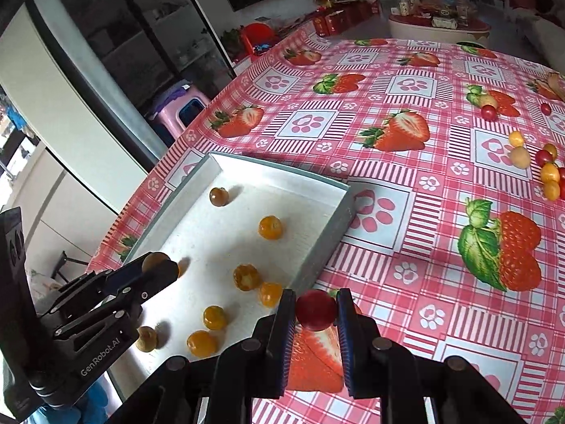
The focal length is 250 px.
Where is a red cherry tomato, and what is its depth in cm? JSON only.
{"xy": [317, 309], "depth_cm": 11.0}
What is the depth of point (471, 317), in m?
0.150
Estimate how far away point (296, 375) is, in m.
0.167
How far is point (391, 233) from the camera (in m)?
0.205
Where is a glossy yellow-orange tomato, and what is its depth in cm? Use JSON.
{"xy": [270, 227], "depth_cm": 21.9}
